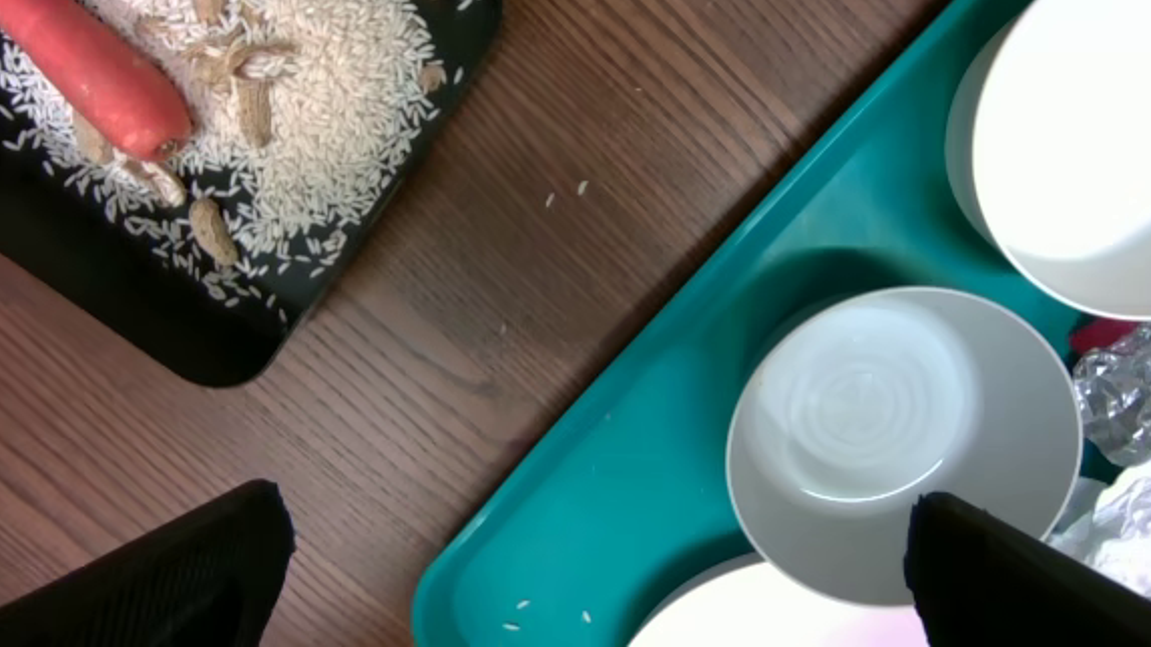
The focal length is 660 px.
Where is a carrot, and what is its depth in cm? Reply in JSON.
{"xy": [113, 85], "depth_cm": 22.5}
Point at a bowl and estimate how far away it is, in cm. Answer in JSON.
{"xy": [908, 402], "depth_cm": 26.3}
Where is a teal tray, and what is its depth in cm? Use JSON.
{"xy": [605, 523], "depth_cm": 28.5}
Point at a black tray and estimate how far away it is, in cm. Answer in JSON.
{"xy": [217, 344], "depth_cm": 26.2}
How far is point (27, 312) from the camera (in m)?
0.279
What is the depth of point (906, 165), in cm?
24.7
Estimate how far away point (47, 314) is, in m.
0.279
